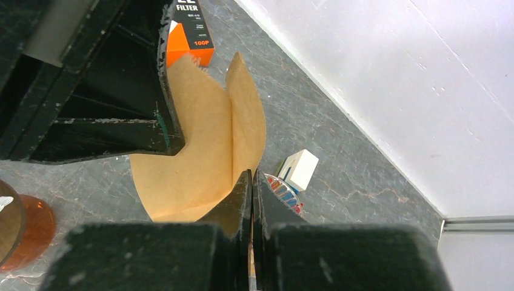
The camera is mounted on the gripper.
the orange coffee filter box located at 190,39 lateral offset from jaws (cm; use signs: + is left)	11
the orange coffee filter box forward separation from the jaw tips along the approach axis (cm)	33
distance from fingertips to the brown paper coffee filter located at 184,182 (cm)	5
